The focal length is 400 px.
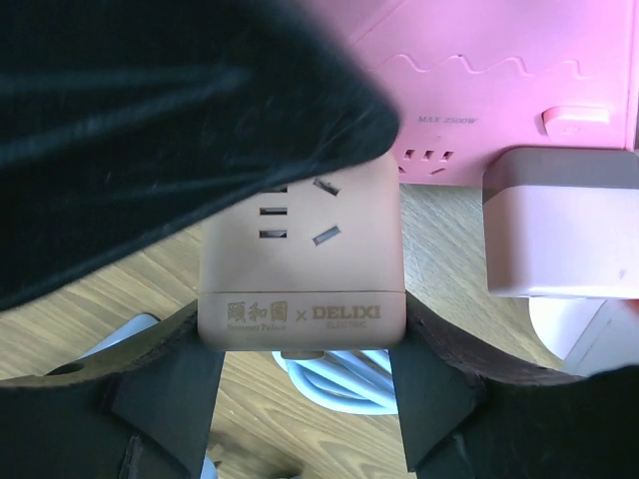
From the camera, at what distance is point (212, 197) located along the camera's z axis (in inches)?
2.58

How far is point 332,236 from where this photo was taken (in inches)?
4.25

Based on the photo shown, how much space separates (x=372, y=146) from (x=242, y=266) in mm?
51

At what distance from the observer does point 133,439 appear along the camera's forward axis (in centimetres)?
7.3

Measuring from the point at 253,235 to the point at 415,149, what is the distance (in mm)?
58

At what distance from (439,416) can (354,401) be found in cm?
12.9

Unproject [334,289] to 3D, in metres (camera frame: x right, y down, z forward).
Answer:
(0.004, 0.013, 0.105)

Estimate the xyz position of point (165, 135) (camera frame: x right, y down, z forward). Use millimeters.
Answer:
(-21, -14, 52)

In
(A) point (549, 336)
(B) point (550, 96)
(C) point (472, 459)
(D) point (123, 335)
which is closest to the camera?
(C) point (472, 459)

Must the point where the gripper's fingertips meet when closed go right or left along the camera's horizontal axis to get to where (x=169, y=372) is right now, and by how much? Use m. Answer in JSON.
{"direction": "left", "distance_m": 0.030}

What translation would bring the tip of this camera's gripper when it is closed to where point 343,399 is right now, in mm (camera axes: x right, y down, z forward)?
(17, 61, 52)

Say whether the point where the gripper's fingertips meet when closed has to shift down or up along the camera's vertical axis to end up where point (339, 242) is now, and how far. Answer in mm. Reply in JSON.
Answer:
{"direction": "up", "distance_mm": 19}

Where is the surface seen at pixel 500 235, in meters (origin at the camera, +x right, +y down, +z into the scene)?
(0.052, -0.002, 0.114)

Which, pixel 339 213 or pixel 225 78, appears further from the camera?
pixel 339 213

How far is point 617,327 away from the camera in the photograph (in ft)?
0.510

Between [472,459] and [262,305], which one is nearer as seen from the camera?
[472,459]

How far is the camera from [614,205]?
10.6 centimetres

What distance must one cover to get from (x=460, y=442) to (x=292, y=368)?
0.139m

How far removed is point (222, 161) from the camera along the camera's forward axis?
0.061 metres

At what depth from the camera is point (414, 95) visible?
9.8 centimetres

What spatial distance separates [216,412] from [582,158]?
0.247 metres

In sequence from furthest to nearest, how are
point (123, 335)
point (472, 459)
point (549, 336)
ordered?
point (123, 335), point (549, 336), point (472, 459)

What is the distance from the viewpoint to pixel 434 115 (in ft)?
0.342

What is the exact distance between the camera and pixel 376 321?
0.343ft

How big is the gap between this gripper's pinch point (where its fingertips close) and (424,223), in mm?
72

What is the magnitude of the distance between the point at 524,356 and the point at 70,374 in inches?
8.72

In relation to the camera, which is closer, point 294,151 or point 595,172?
point 294,151
